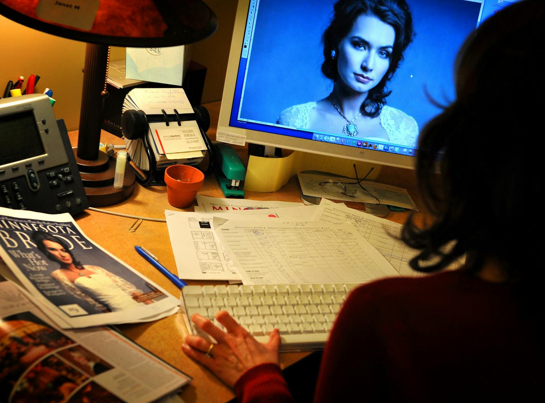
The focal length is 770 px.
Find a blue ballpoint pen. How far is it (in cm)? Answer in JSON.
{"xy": [160, 267], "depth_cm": 107.5}
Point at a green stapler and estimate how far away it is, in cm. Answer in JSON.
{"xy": [229, 171], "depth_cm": 129.7}
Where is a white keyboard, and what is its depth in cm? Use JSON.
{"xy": [272, 310], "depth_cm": 102.9}
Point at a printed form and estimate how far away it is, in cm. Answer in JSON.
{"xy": [302, 252], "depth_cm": 118.7}
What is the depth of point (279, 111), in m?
1.300
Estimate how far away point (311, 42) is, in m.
1.267
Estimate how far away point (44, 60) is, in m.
1.294
